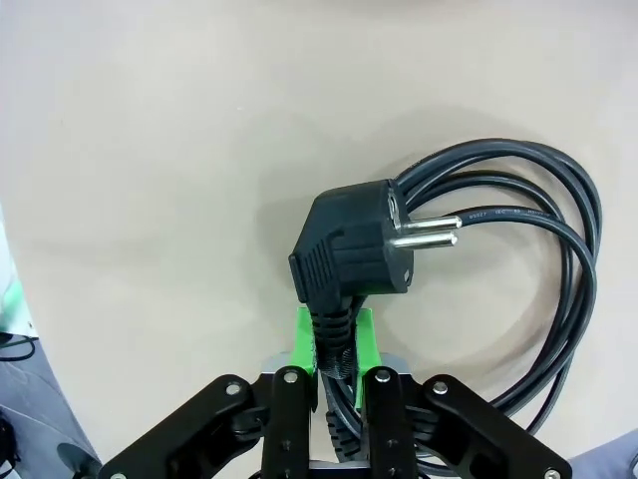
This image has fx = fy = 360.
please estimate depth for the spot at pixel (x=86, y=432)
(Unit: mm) 200 millimetres.
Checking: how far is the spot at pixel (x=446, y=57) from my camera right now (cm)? 13.1 centimetres.
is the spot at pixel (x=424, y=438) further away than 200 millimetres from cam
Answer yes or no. No.
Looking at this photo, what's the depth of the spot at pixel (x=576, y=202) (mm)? 142 millimetres.
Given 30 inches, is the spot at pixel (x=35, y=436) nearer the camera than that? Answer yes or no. No.
